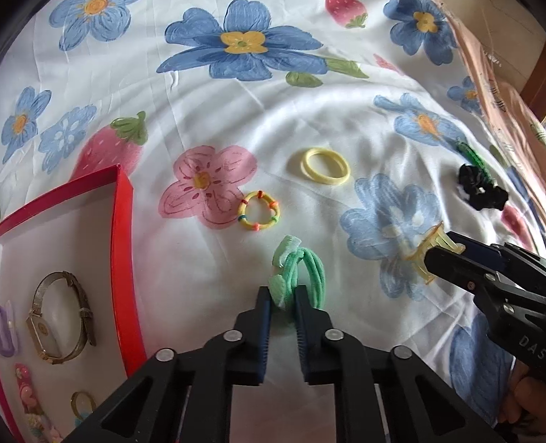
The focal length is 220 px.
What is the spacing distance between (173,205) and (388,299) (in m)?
0.167

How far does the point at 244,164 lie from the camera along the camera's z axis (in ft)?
0.581

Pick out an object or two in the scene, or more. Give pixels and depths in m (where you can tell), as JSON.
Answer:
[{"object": "peach-pink patterned cloth", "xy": [509, 96]}, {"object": "white bedsheet", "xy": [278, 108], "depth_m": 0.214}]

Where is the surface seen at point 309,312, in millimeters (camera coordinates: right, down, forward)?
(15, 39, 90)

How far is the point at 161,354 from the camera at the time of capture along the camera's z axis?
0.200 ft

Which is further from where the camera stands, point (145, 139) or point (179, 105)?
point (179, 105)

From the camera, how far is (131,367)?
81 mm

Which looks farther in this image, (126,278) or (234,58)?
(234,58)

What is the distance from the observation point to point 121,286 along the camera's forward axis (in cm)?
10.4

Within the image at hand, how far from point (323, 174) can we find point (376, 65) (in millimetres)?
373

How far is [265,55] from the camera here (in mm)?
295

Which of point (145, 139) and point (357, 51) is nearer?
point (145, 139)

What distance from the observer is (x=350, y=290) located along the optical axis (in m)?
0.132

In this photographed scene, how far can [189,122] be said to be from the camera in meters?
0.202

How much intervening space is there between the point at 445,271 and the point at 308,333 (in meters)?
0.109

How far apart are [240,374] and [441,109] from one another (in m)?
0.489

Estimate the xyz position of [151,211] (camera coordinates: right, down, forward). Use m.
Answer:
(-0.093, -0.009, 0.154)

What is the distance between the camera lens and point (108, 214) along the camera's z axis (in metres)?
0.130
